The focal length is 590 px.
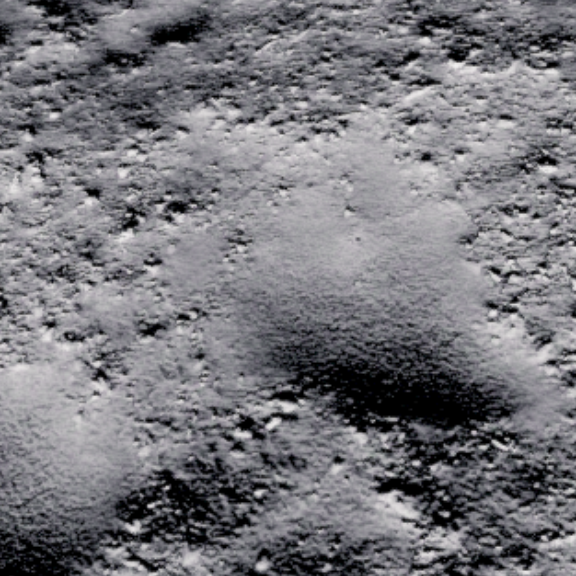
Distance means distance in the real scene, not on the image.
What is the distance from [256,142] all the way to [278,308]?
103 centimetres

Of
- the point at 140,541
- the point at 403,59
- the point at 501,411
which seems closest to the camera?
the point at 501,411

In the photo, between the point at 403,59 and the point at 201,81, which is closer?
the point at 403,59

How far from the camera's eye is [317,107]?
132 inches

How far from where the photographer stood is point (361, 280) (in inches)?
113

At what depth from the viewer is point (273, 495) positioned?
2612mm

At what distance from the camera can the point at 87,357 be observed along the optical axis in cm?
310

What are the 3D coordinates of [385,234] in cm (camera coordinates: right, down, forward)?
(50, -27, 292)

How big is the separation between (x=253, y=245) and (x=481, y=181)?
1223mm

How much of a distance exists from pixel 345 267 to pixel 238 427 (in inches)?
33.5

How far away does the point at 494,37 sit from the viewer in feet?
10.7

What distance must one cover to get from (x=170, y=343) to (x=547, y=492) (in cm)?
179

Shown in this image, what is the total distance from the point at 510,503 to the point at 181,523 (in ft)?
4.33

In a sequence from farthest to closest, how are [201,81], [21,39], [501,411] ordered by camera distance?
[21,39]
[201,81]
[501,411]

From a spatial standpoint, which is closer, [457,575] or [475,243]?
[457,575]

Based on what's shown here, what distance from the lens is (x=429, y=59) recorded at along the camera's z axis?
130 inches

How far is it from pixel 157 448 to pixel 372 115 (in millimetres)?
1973

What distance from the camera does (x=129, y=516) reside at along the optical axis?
2751 millimetres

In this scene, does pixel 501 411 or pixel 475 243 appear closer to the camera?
pixel 501 411

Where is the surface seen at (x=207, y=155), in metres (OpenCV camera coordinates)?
(-0.44, -0.77, 3.41)

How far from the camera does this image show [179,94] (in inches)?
145

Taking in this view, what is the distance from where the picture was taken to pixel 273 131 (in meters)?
3.37

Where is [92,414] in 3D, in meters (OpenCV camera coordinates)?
(-0.83, 0.53, 2.97)
